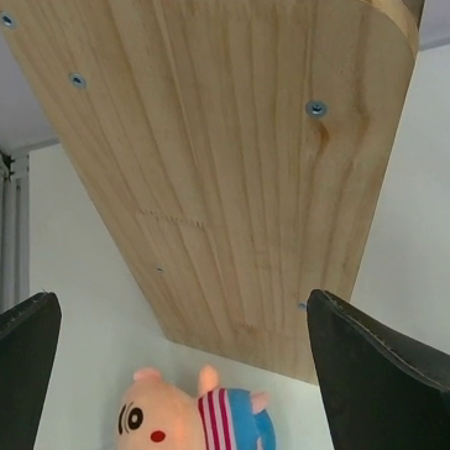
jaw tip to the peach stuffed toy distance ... 36.9 cm
